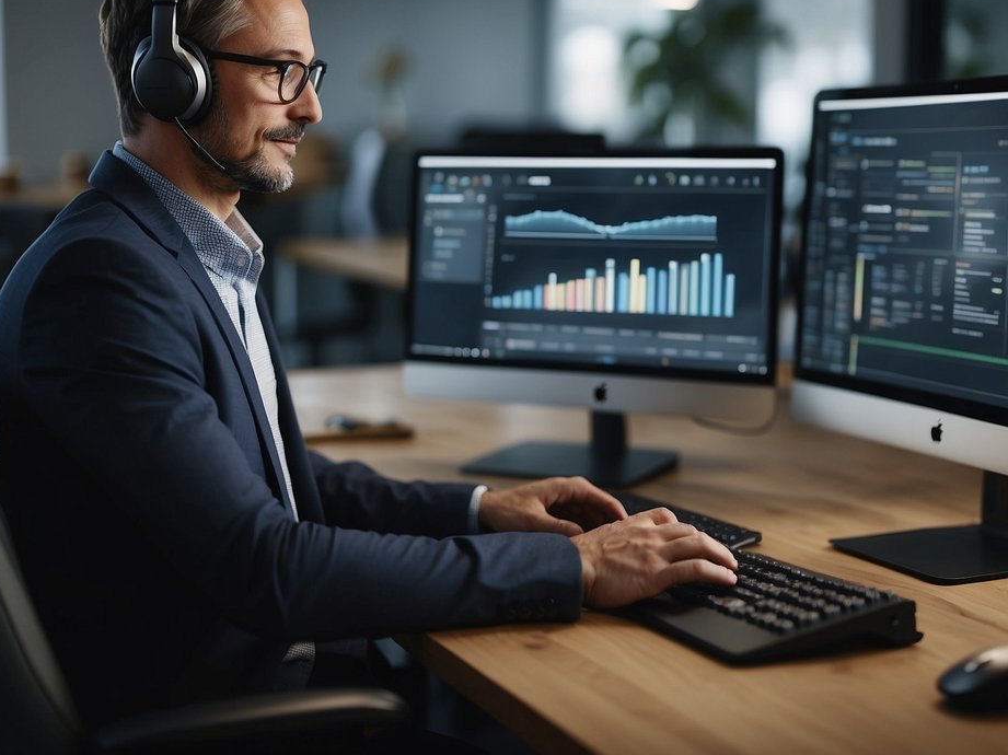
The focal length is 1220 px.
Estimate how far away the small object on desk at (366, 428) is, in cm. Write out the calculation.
Endpoints: (304, 433), (415, 430)
Real span ≈ 17.9 cm
Apparent span = √((415 − 304)² + (433 − 430)²) = 111 px
Depth = focal length × real span / apparent span = 1220 × 17.9 / 111 = 196.7 cm
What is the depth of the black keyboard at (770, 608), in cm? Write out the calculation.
Endpoints: (621, 612), (919, 638)
Real span ≈ 27.4 cm
Apparent span = √((919 − 621)² + (638 − 612)²) = 299 px
Depth = focal length × real span / apparent span = 1220 × 27.4 / 299 = 111.8 cm
